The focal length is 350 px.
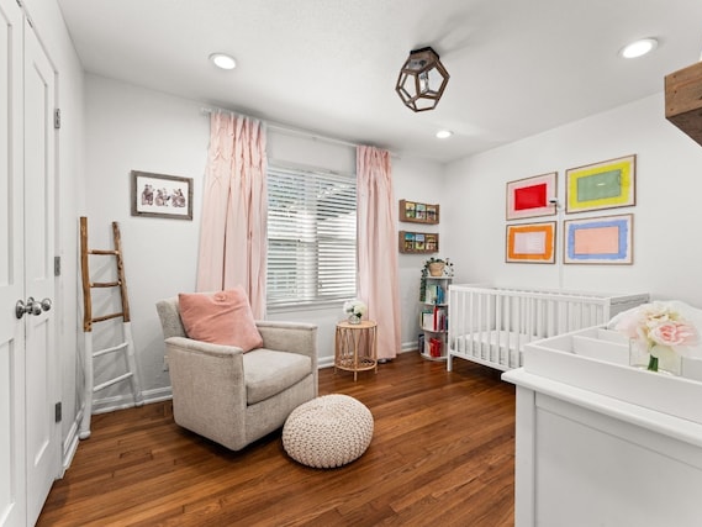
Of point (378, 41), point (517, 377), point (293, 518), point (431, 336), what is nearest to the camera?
point (517, 377)

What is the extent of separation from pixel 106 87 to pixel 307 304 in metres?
2.30

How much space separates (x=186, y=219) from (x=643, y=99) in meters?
3.69

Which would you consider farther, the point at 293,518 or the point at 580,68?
the point at 580,68

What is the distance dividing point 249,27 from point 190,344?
1807 mm

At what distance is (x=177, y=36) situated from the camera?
6.69ft

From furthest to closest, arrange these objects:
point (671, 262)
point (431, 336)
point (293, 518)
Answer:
point (431, 336), point (671, 262), point (293, 518)

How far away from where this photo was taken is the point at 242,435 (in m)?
1.89

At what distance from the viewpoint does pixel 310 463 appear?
1811mm

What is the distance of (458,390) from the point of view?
2878mm

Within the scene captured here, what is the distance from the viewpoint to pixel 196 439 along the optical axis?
6.99 feet

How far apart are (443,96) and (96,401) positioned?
338 cm

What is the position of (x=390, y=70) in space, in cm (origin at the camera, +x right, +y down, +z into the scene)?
(27, -128, 232)

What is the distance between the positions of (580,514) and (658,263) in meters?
2.62

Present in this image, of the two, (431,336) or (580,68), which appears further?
(431,336)

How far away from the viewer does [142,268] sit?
267cm

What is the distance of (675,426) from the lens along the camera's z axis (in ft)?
2.16

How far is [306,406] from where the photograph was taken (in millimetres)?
2052

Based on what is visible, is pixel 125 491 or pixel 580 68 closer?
pixel 125 491

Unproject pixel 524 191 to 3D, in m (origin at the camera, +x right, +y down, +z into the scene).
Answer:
(1.77, -0.73, 3.49)

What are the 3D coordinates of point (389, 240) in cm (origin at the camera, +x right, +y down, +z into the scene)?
(42, -26, 381)

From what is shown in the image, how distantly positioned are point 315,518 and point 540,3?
2.60 metres

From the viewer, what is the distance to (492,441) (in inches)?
81.6
